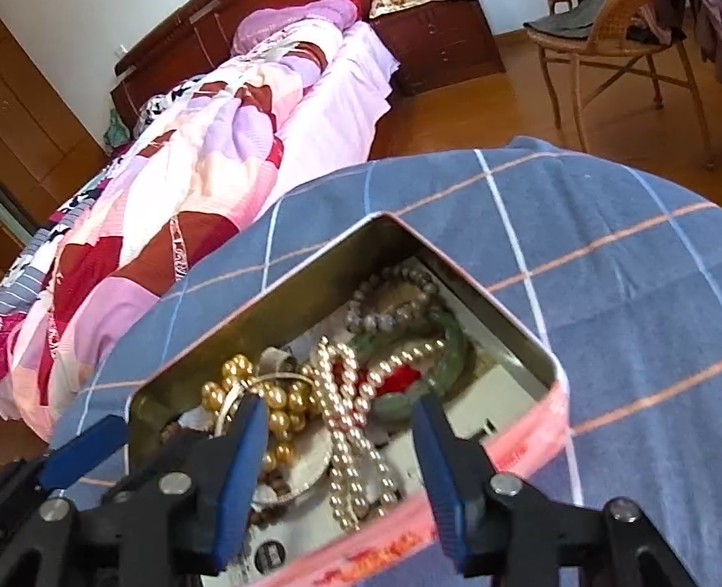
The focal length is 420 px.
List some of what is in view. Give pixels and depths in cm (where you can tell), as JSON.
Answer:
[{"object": "pink outer wall", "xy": [521, 448], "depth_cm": 12.8}, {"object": "white pearl strand", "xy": [345, 448]}, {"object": "green bangle", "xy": [453, 353]}]

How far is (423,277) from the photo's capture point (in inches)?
8.90

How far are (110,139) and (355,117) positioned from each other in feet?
7.718

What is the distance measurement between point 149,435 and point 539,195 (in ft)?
0.914

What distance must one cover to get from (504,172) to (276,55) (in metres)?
1.347

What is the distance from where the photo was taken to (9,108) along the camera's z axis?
2.146 m

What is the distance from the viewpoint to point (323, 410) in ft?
0.608

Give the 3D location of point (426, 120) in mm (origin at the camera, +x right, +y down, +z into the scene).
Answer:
(299, -764, 1717)

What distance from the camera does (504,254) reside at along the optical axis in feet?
0.733

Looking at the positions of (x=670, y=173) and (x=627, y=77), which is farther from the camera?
(x=627, y=77)

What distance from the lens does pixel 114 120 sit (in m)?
2.541

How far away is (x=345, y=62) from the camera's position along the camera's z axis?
4.593 ft

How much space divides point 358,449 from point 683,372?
5.69 inches

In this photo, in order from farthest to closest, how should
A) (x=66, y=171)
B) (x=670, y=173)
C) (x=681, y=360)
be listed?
(x=66, y=171), (x=670, y=173), (x=681, y=360)

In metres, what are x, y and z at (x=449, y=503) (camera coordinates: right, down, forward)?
(0.019, 0.044, 0.079)

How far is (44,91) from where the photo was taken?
8.010 feet

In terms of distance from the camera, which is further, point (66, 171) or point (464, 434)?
point (66, 171)

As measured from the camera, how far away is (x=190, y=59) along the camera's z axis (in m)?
2.120
